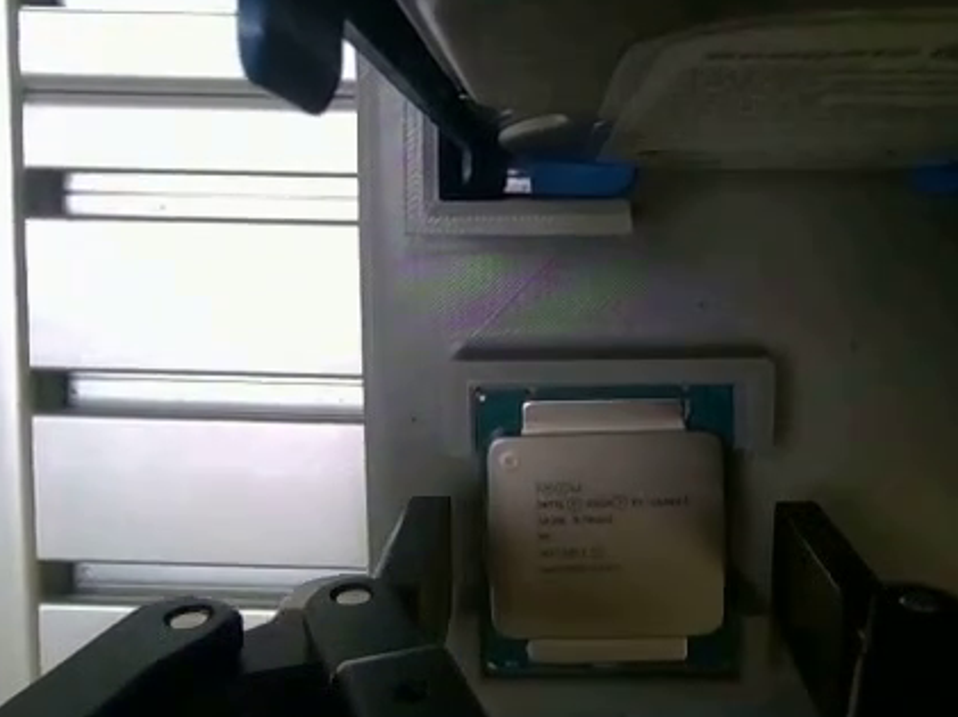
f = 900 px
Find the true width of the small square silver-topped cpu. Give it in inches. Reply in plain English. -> About 1.6 in across.
